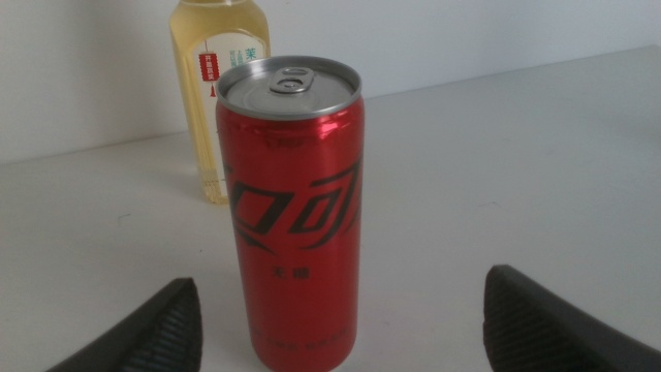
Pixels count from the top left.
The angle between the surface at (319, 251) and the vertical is 2°.
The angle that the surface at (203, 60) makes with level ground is 89°.
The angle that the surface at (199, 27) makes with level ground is 59°.
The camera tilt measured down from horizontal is 33°.
